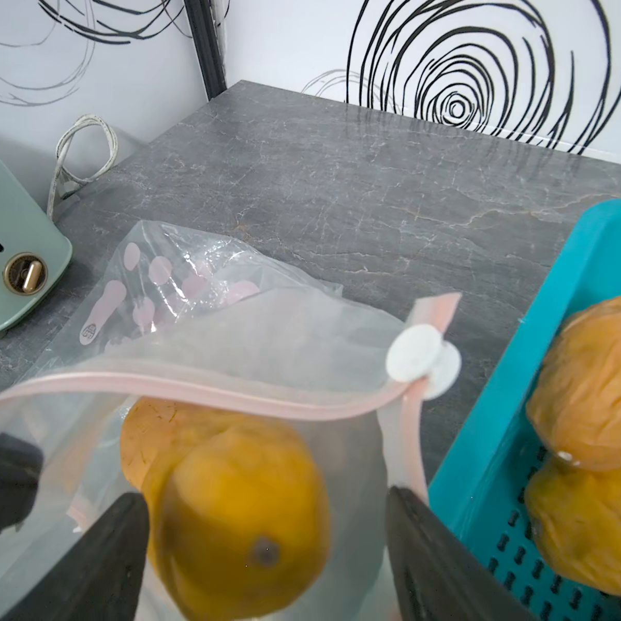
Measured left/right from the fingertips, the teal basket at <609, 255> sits 205 millimeters to the right.
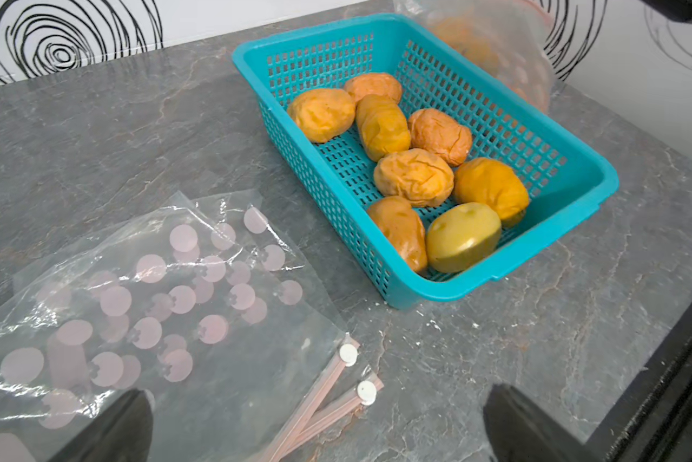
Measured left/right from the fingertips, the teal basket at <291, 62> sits 30 millimeters to the left.
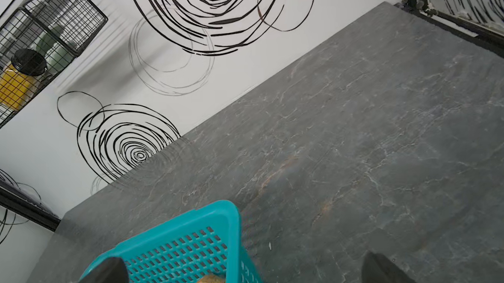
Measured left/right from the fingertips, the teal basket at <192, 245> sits 63 millimeters to the left.
